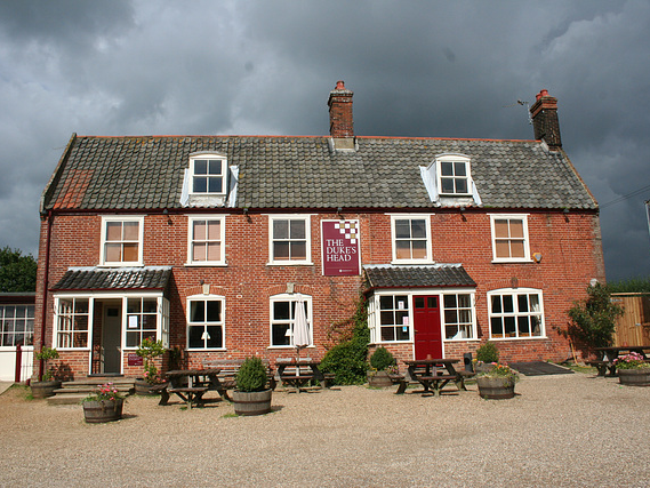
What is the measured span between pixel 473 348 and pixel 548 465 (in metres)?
10.3

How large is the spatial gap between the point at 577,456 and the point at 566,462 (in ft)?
1.24

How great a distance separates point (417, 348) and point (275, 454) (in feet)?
31.9

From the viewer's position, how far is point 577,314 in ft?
61.3

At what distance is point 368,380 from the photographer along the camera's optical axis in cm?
1657

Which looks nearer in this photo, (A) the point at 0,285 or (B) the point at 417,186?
(B) the point at 417,186

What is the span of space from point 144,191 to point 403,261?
9051 mm

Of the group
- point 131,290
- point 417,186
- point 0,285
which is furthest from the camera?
point 0,285

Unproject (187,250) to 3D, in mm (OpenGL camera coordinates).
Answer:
(-4473, -223, -18413)

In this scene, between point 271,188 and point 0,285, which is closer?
point 271,188

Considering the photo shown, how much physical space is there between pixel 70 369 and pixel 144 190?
6185 millimetres

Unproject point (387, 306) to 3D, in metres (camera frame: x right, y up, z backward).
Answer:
(1.98, -1.98, -17.63)

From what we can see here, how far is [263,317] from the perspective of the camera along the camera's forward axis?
18125 millimetres

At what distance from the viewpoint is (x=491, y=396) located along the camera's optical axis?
12.5 meters

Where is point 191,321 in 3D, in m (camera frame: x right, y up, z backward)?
(-4.25, -2.47, -17.96)

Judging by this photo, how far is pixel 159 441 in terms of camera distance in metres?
9.55

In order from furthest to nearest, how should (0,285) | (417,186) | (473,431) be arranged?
(0,285) > (417,186) > (473,431)

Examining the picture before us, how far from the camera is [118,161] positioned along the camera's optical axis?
20305 mm

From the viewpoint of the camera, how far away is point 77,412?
1355 cm

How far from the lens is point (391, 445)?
856 centimetres

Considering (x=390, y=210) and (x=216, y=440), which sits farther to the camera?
(x=390, y=210)

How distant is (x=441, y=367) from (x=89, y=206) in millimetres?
12376

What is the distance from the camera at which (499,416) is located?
10541mm
